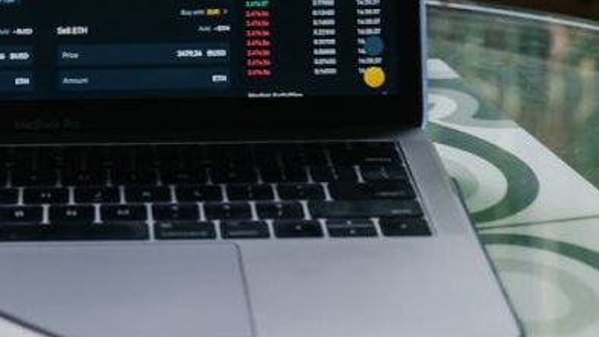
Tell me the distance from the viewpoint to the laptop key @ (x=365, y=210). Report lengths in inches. 37.4 in.
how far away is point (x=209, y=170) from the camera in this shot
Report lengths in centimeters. 98.3 cm.
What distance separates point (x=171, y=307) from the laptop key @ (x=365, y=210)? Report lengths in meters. 0.109 m.
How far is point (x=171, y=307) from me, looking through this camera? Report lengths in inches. 34.3 in.
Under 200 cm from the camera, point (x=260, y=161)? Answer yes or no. Yes.
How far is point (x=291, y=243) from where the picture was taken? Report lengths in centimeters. 92.3 cm.
